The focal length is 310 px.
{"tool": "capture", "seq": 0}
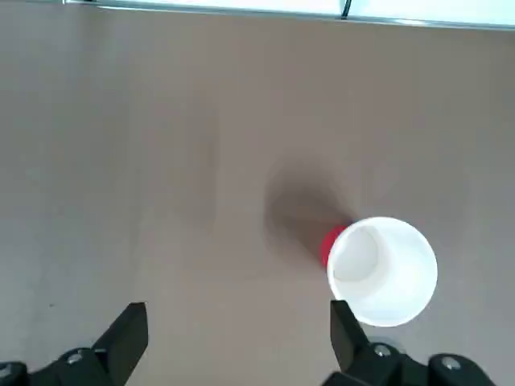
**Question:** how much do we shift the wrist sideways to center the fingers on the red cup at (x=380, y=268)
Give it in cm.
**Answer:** 12 cm right or so.

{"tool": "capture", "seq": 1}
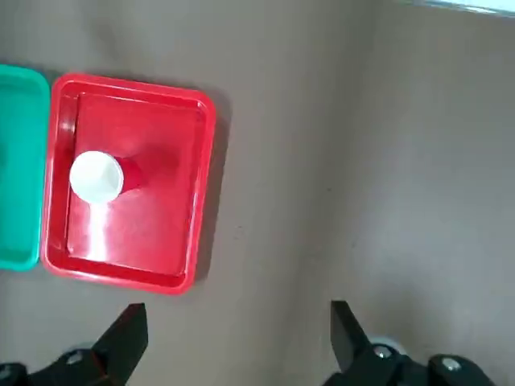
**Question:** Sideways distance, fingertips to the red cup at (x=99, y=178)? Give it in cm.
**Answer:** 21 cm left, roughly.

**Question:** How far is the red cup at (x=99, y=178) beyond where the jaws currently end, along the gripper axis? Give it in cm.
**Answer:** Roughly 27 cm.

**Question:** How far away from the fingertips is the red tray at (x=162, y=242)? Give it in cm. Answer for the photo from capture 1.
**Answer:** Estimated at 42 cm.

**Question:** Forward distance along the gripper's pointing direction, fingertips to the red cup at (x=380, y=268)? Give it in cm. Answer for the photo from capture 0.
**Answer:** The red cup at (x=380, y=268) is 12 cm ahead.

